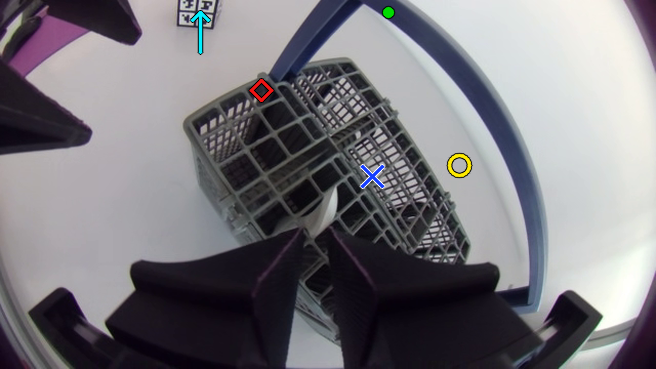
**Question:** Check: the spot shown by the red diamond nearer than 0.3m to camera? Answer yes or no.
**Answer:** Yes

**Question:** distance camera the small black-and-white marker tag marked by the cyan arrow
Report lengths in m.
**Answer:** 0.238m from the camera.

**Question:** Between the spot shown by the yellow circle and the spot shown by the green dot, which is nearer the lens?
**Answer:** Closer: the spot shown by the green dot

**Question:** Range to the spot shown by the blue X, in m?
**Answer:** Approximately 0.153m.

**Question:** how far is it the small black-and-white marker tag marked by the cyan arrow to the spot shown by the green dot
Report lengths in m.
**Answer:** Straight line: 0.302m.

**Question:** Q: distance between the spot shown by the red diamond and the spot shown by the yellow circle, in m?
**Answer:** Somewhere around 0.452m.

